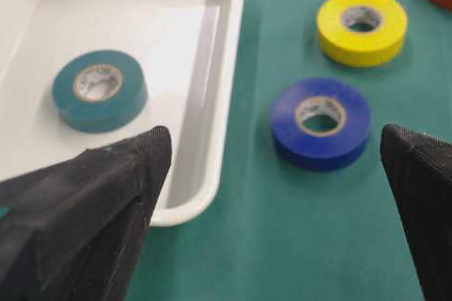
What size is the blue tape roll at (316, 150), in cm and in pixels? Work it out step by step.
True span ≈ 7.3 cm
Edges: (271, 124), (370, 124)
Span in pixels = 370 - 271 = 99 px
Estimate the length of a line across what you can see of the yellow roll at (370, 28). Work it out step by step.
True span ≈ 7.3 cm
Edges: (318, 28), (406, 28)
Span in pixels = 406 - 318 = 88 px
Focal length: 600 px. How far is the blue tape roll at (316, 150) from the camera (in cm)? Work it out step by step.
Distance from the camera = focal length × true span / span in pixels = 600 × 7.3 / 99 = 44.2 cm
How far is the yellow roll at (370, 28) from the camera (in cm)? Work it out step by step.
Distance from the camera = focal length × true span / span in pixels = 600 × 7.3 / 88 = 49.8 cm
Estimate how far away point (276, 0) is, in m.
0.550
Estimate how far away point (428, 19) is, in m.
0.527
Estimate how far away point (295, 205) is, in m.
0.418
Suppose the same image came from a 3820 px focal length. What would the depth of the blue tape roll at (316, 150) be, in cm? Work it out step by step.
Distance from the camera = focal length × true span / span in pixels = 3820 × 7.3 / 99 = 281.7 cm
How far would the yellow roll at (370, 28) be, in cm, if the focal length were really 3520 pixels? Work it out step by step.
Distance from the camera = focal length × true span / span in pixels = 3520 × 7.3 / 88 = 292.0 cm
